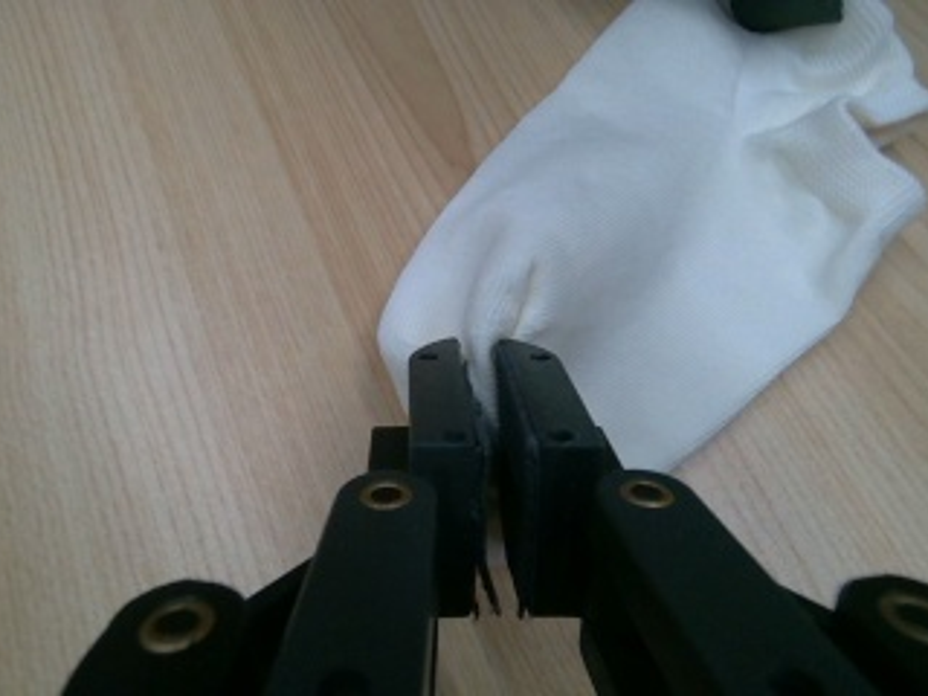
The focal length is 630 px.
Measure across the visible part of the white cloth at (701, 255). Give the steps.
Physical span ≈ 7.5 cm
Opposite edges: (540, 105), (801, 348)
Span in the image = sqrt((801 - 540)^2 + (348 - 105)^2) = 357 px
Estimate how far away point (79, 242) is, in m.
0.134
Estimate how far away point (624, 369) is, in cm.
10.9
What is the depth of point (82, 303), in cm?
12.8
